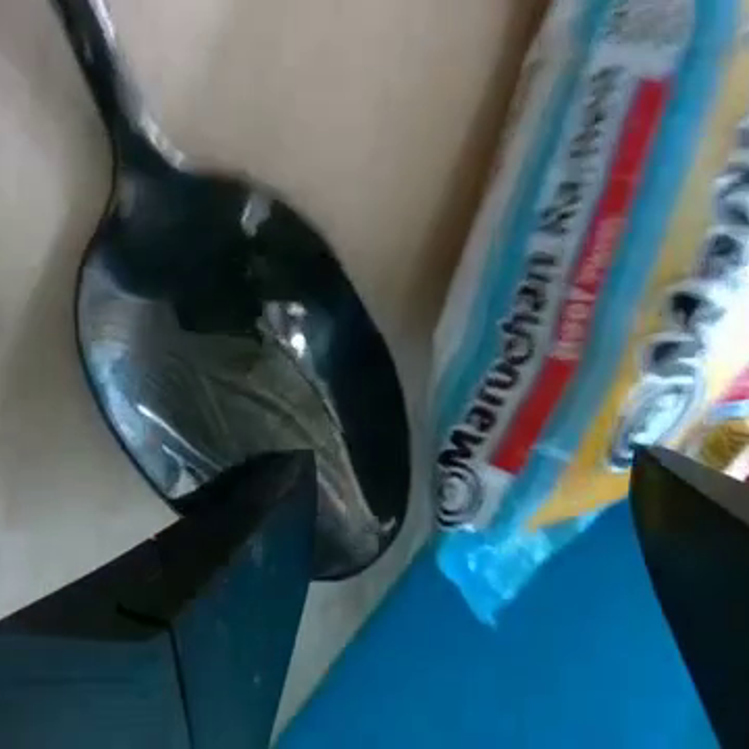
Q: From the camera's view, to catch the Maruchan ramen packet near x=598, y=356 before it topples sideways into the dark spoon near x=242, y=396, put the support on its left or right side?
A: Left
Q: If an outpainting tool extended the scene outward past the dark spoon near x=242, y=396, away from the Maruchan ramen packet near x=598, y=356, which border would grow, left or right?
A: Left
